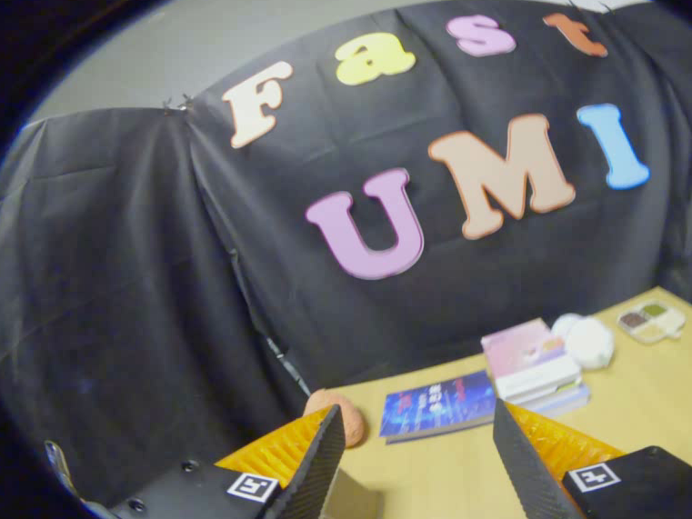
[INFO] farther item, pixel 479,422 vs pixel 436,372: pixel 436,372
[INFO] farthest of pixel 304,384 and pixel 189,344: pixel 304,384
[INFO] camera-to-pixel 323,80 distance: 29.6 in
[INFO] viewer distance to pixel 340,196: 32.1 in
